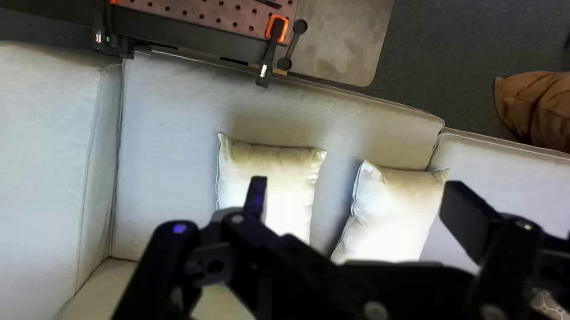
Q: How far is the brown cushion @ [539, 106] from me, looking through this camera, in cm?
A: The camera is 115.6 centimetres from the brown cushion @ [539, 106].
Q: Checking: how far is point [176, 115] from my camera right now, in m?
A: I'd estimate 0.855 metres.
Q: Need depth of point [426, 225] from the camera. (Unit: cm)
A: 86.0 centimetres, roughly.
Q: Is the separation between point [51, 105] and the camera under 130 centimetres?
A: Yep.
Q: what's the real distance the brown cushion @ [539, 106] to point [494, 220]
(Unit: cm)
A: That's roughly 132.9 centimetres.
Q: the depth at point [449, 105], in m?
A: 1.364 metres or so.
